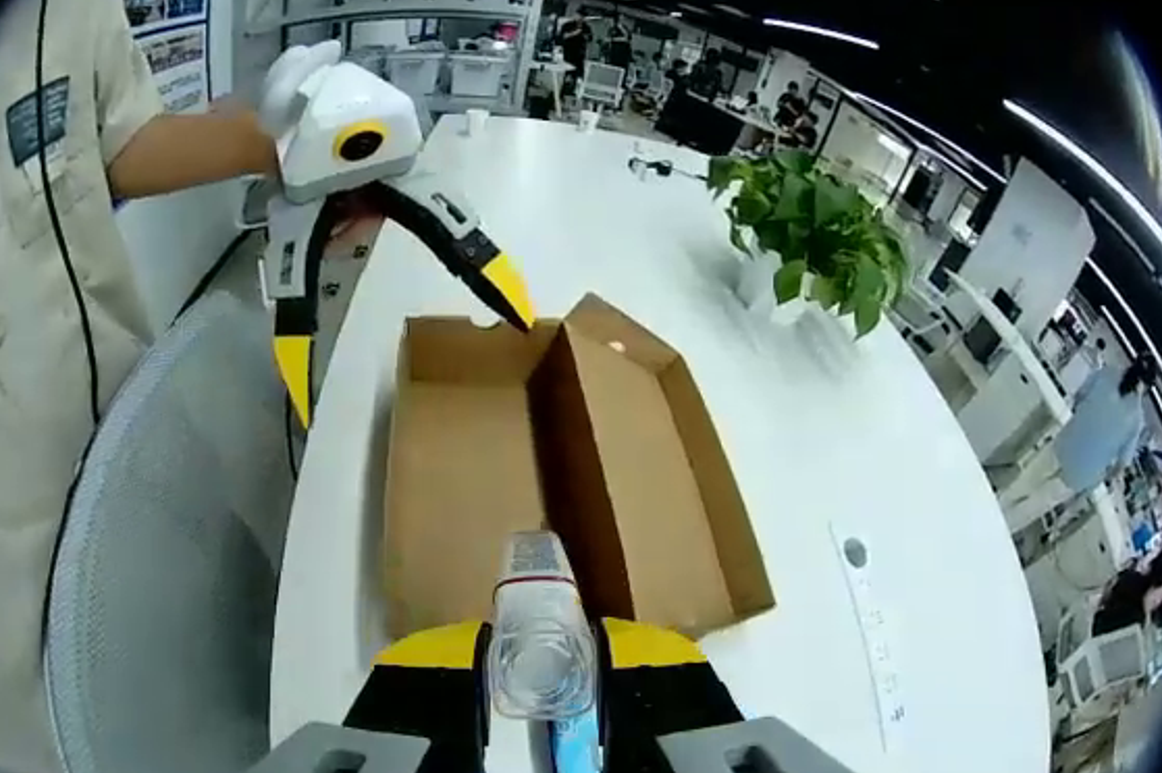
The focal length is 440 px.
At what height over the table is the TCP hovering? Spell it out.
Two hundred seventeen millimetres.

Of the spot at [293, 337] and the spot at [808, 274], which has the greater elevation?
The spot at [293, 337].

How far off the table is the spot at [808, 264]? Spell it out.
One hundred forty-eight millimetres.

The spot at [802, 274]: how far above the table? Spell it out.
One hundred thirty-eight millimetres.

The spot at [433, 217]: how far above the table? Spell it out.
Two hundred thirty-five millimetres.

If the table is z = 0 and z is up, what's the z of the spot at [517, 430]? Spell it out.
Zero millimetres.

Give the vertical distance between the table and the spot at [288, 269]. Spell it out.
Two hundred twenty-seven millimetres.

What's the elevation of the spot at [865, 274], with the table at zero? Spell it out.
One hundred eighty-five millimetres.

